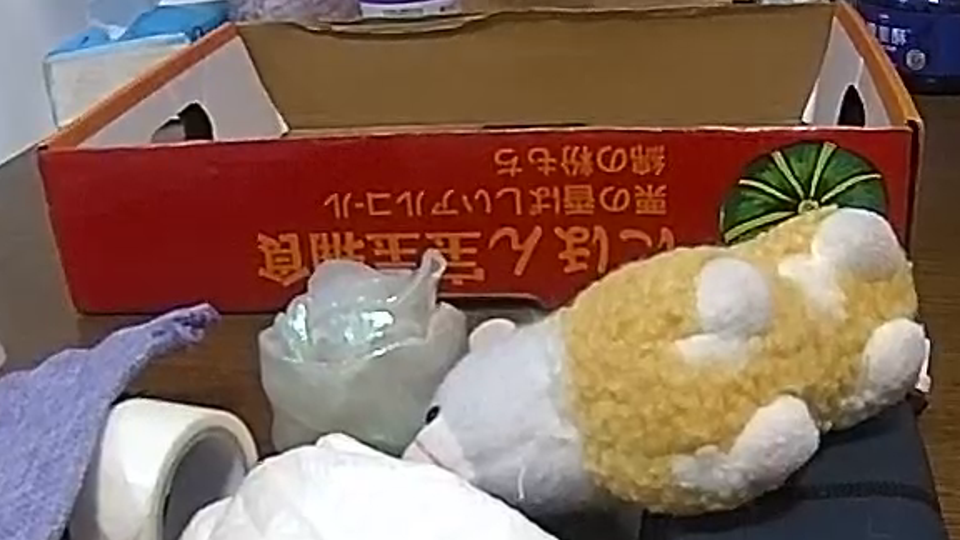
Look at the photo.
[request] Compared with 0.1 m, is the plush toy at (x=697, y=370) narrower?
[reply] Yes
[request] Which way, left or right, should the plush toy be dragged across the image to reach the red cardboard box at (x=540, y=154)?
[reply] Left
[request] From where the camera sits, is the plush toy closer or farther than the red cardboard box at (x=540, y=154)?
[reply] Closer
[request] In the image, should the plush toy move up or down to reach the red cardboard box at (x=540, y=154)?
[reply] Up
